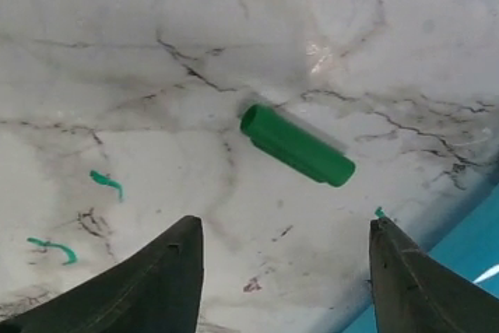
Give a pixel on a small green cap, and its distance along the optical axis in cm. 297,144, 18.4 centimeters
